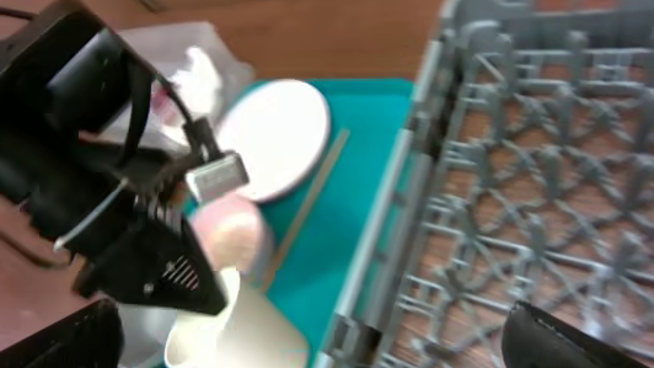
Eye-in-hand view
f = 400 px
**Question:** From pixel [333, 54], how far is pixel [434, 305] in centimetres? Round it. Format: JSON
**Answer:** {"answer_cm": 38}

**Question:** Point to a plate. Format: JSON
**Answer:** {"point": [278, 138]}

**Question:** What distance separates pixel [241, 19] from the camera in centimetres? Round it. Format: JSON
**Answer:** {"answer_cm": 74}

